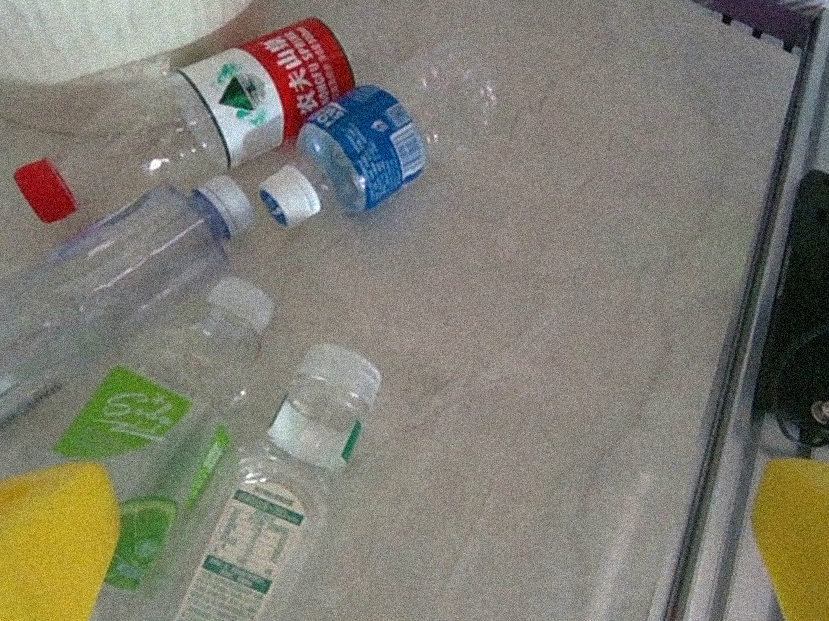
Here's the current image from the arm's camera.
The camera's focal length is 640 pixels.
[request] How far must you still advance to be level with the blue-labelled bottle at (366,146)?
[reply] 271 mm
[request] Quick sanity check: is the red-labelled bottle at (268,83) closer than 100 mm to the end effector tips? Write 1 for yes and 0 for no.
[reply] 0
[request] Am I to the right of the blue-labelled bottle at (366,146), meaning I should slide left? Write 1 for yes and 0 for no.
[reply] 1
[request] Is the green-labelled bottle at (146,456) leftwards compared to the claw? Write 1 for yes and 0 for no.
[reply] 1
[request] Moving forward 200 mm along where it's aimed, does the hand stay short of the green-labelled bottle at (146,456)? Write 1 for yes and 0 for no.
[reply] 0
